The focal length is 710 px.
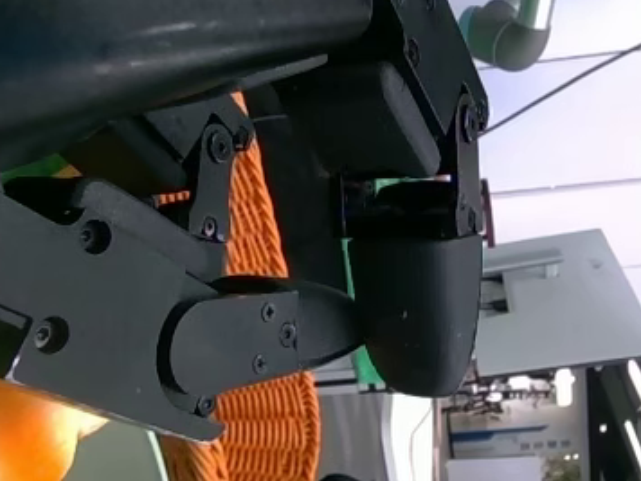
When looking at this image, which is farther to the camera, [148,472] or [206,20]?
[148,472]

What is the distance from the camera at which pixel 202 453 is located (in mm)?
331

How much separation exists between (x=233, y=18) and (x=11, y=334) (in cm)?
4.4

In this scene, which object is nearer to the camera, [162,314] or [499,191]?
[162,314]

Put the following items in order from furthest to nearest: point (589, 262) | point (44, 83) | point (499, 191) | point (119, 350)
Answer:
point (499, 191)
point (589, 262)
point (119, 350)
point (44, 83)

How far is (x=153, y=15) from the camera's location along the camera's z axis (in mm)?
70

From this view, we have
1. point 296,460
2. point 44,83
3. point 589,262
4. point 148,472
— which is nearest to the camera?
point 44,83

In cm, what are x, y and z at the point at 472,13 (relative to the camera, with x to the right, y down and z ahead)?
(34.6, -51.6, 156.4)

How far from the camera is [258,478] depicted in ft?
1.62

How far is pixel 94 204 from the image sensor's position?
3.69 inches

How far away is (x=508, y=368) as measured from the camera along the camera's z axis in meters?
1.37

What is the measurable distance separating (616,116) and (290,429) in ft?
6.13

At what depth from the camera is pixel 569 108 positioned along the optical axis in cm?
207.4

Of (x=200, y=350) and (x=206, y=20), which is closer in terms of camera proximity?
(x=206, y=20)

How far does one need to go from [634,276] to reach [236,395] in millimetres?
2209

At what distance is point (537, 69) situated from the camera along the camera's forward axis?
79.69 inches

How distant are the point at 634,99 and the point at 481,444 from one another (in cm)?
414.7

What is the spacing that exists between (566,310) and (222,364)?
1478 mm

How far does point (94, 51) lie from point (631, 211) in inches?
95.06

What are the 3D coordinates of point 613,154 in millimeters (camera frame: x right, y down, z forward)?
(920, -272, 2134)

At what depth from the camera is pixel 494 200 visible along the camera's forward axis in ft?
7.47

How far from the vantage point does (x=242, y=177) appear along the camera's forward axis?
0.46 meters

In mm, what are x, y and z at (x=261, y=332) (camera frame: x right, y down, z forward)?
(-10, 15, 121)
